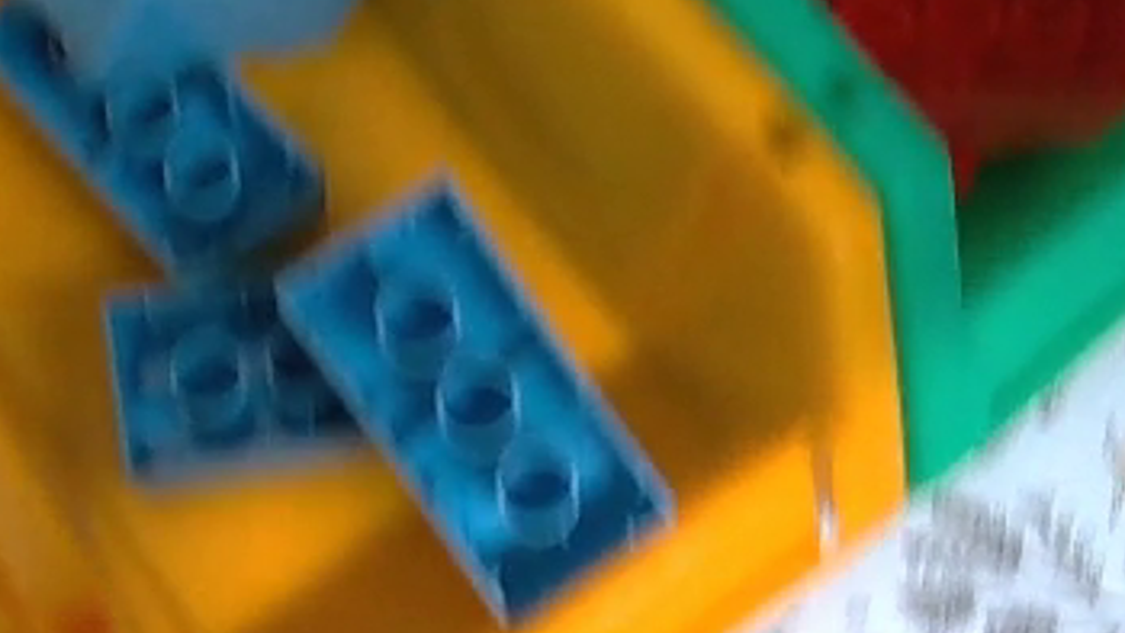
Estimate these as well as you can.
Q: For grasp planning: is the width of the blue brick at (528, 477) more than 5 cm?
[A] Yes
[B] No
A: B
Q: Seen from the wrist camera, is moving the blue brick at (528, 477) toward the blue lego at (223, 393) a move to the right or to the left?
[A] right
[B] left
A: B
